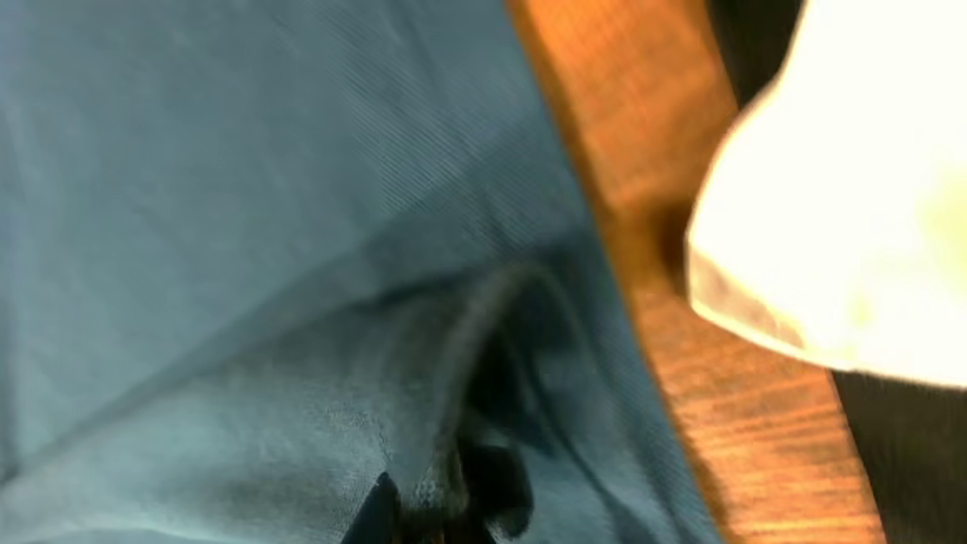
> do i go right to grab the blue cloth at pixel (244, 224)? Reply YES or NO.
NO
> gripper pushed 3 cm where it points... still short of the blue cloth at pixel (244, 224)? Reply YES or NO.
YES
